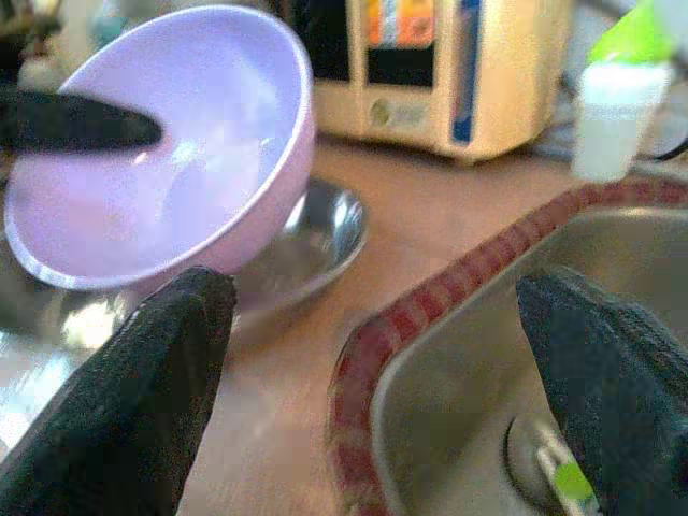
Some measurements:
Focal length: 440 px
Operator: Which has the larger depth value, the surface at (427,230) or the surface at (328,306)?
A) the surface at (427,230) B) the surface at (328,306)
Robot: A
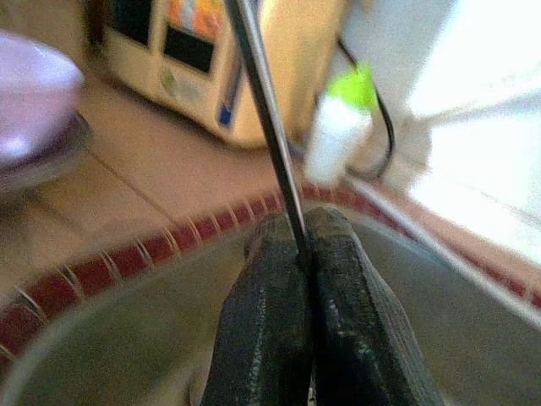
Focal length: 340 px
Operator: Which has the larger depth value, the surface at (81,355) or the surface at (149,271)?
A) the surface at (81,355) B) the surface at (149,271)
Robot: B
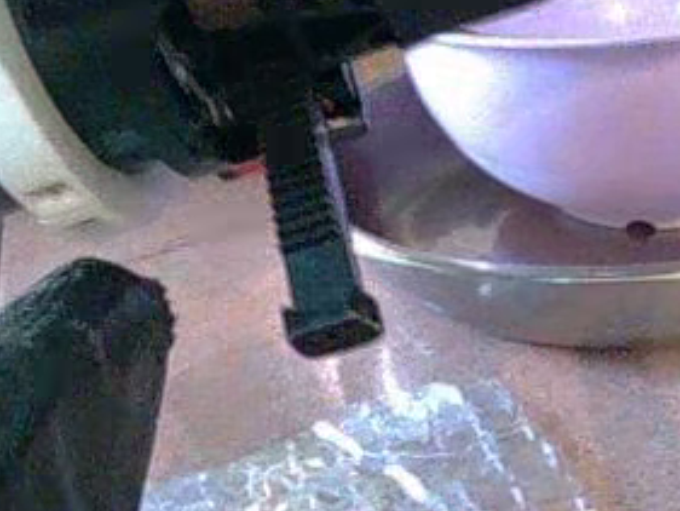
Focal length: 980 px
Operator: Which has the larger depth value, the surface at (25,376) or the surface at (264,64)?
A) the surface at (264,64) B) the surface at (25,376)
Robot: A
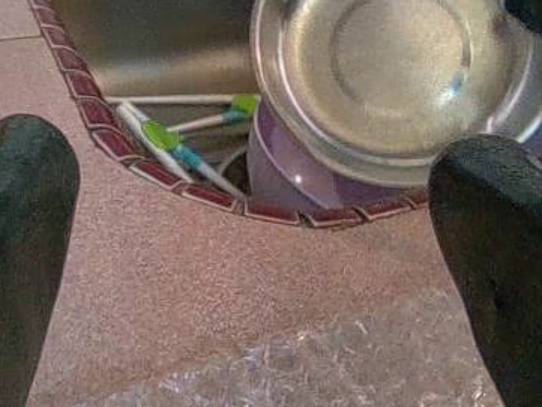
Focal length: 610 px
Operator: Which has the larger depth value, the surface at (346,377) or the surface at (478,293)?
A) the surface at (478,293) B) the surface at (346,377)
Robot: B
